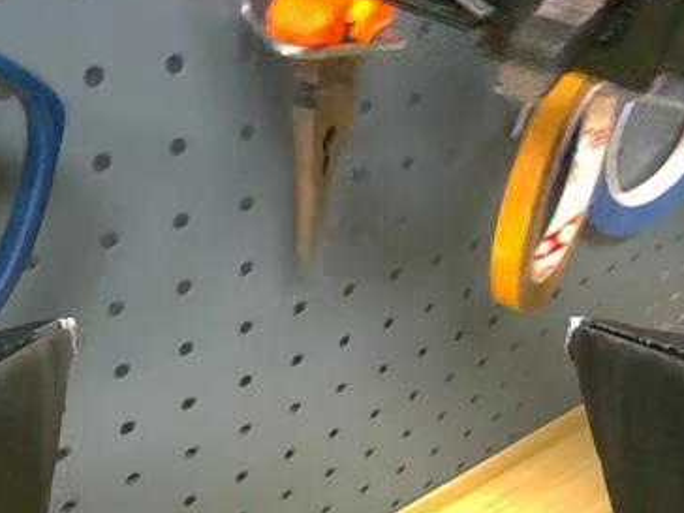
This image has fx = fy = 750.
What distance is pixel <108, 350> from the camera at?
9.2 inches or so.

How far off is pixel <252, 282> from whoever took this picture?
About 10.3 inches from the camera.

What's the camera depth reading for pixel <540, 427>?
Around 18.4 inches.

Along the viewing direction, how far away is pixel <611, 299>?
About 17.4 inches from the camera.

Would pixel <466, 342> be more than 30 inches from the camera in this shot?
no

